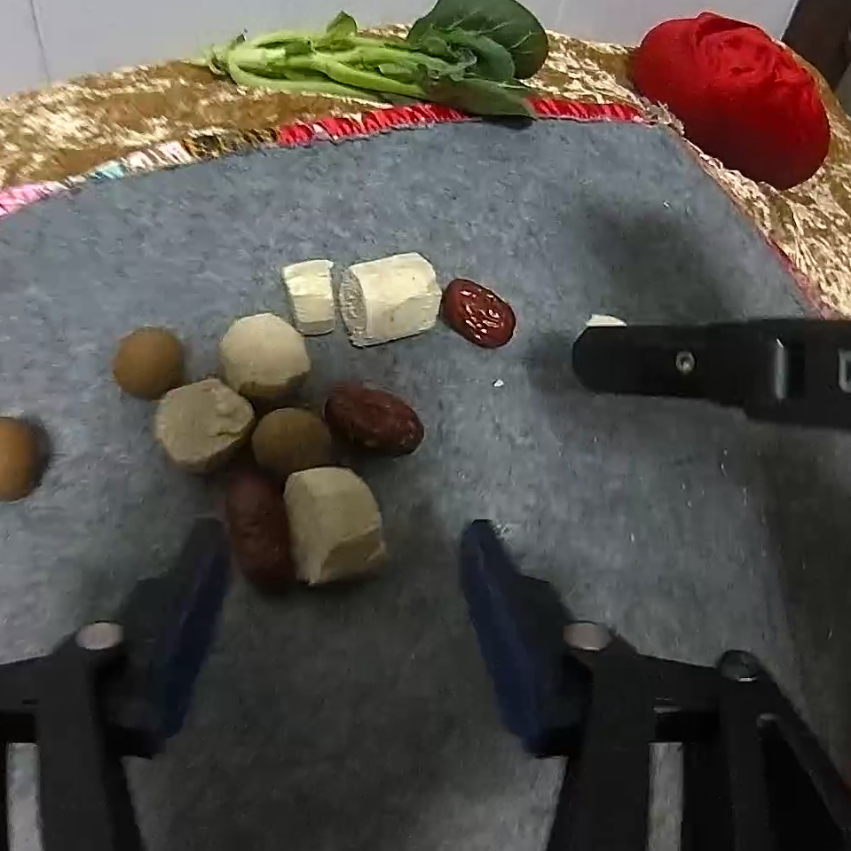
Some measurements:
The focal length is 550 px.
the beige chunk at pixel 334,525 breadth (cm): 2
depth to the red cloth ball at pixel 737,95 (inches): 10
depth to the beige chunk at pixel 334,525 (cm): 13
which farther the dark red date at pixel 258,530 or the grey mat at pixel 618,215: grey mat
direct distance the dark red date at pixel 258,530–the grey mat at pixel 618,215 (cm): 21
